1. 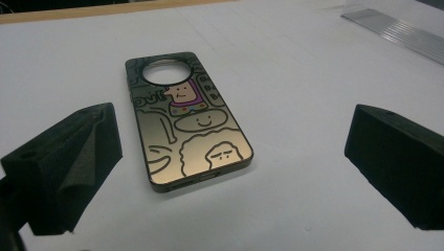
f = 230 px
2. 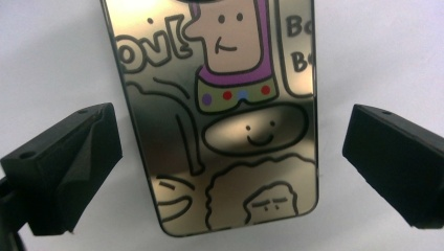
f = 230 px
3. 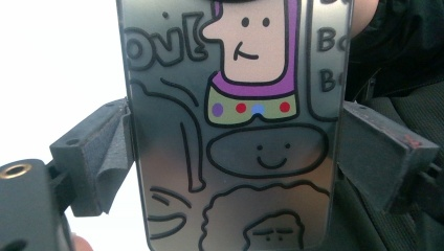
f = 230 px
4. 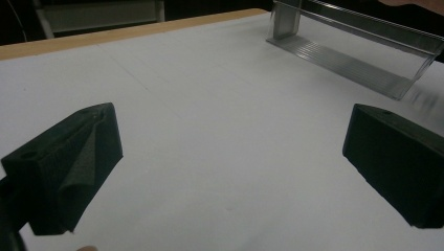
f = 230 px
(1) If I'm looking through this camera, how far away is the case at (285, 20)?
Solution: 44.0 cm from the camera.
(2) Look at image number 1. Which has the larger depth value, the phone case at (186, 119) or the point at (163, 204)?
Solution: The phone case at (186, 119), it's more distant.
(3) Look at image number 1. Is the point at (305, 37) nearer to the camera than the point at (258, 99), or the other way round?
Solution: The point at (258, 99) is nearer the lens.
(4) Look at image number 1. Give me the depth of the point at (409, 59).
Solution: 32.3 cm, roughly.
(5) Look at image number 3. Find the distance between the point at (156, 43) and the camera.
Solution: It's 7.2 cm away.
